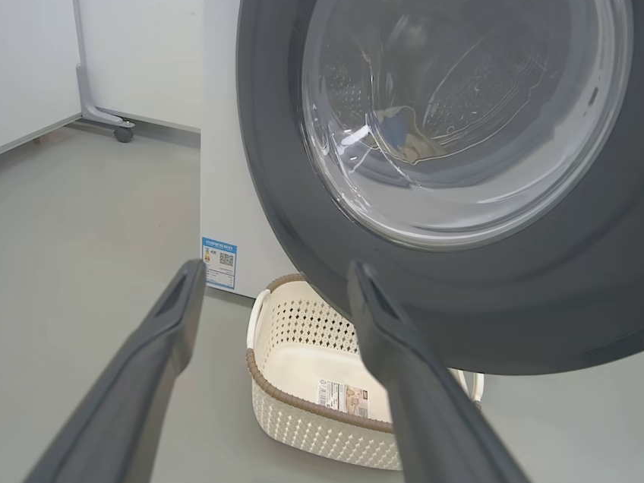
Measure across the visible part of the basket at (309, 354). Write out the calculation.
Actual size ≈ 24.8 cm
Edge pixels: (293, 274), (331, 459)
Size in the image = √((331 - 293)² + (459 - 274)²) = 189 px
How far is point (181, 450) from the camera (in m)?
0.485
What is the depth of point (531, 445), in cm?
53.4
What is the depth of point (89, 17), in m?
1.091
